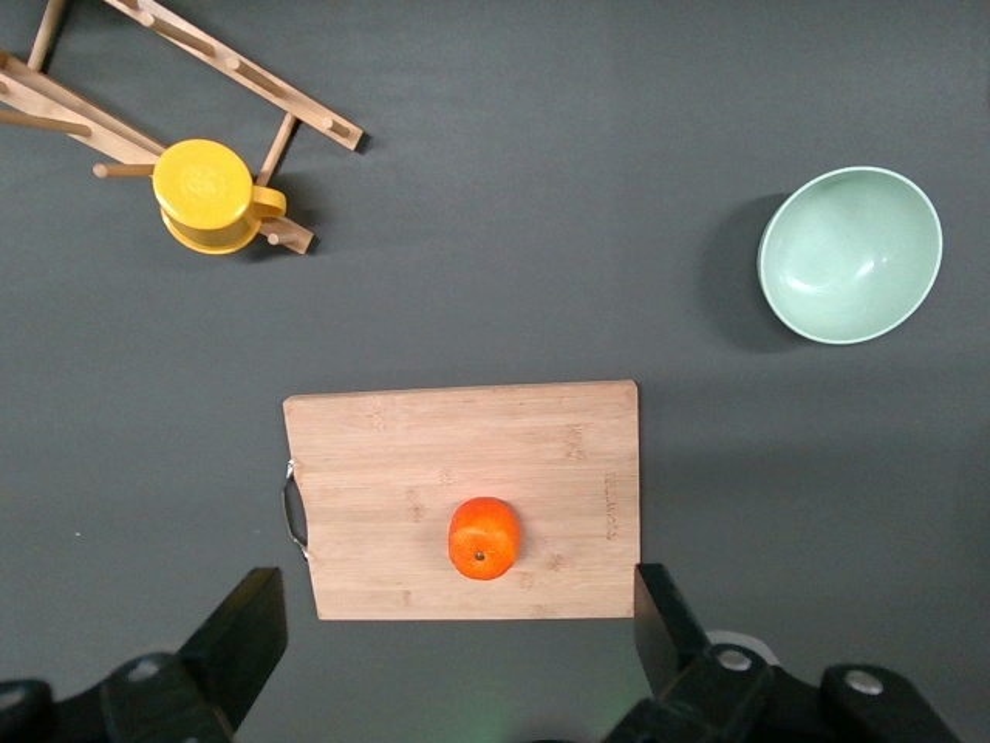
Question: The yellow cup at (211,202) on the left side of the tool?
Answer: yes

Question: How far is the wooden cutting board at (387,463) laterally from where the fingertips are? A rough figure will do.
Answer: The side offset from the fingertips to the wooden cutting board at (387,463) works out to 10 centimeters left.

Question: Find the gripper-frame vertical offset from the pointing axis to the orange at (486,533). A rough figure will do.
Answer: For the arm to point straight at the orange at (486,533), its up/down shift in the gripper frame is 10 centimeters down.

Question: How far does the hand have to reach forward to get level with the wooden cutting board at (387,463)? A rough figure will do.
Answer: In the gripper's forward direction, the gap from the tips to the wooden cutting board at (387,463) measures 41 centimeters.

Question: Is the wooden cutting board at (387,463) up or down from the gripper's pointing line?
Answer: To aim directly at the wooden cutting board at (387,463), the end effector must shift, in its own frame, down.

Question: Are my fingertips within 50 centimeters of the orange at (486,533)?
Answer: yes

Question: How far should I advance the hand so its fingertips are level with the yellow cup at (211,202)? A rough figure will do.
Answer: Along the gripper's pointing direction, the yellow cup at (211,202) lies ahead of the fingertips by 29 centimeters.

